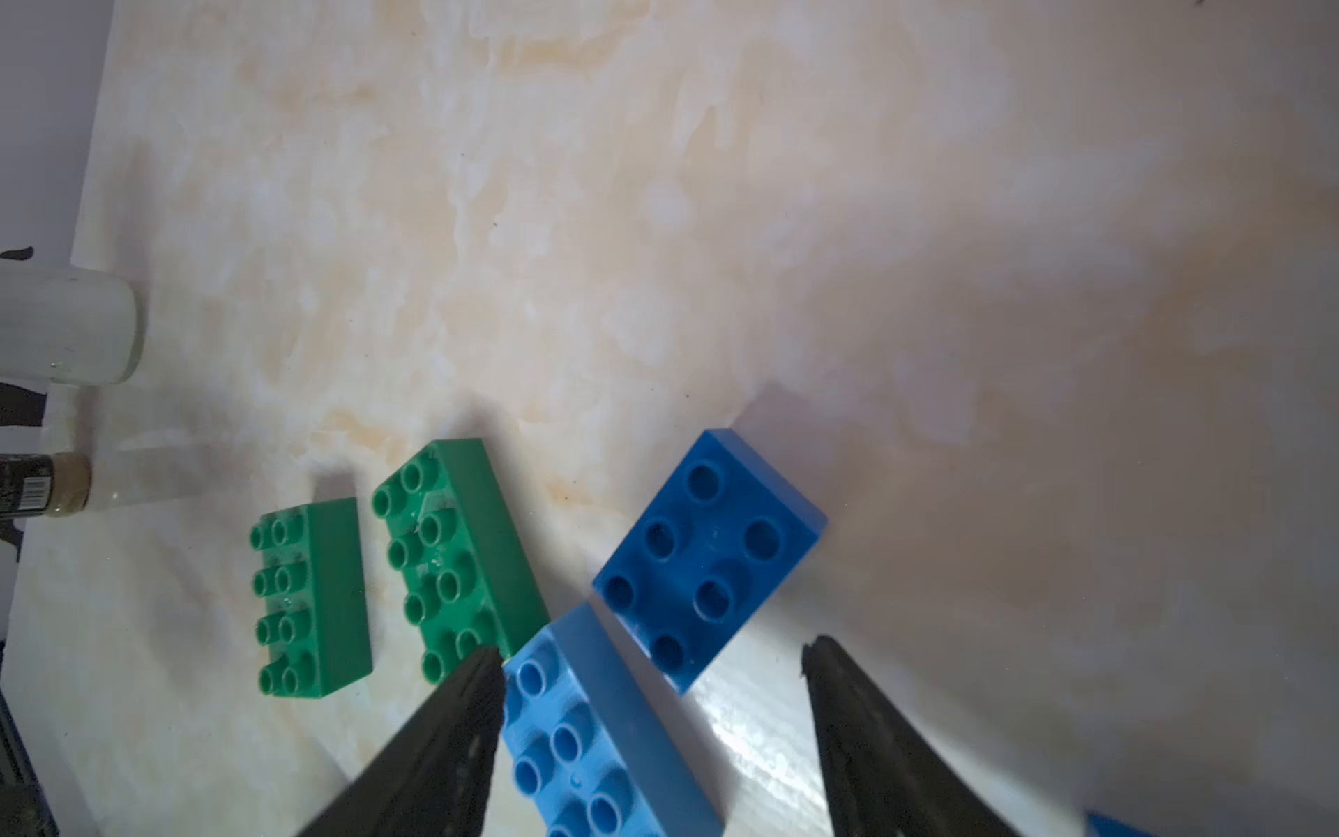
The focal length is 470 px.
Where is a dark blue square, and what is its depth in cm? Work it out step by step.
Pixel: (705, 558)
Edge pixels: (646, 510), (758, 608)
Apparent size = sqrt((758 - 646)^2 + (608 - 510)^2) = 149 px
Physical size: about 3.2 cm
Depth = focal length * physical size / apparent size = 470 * 3.2 / 149 = 10.1 cm
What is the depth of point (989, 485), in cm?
10.2
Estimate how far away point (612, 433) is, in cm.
14.3
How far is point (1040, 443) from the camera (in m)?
0.10
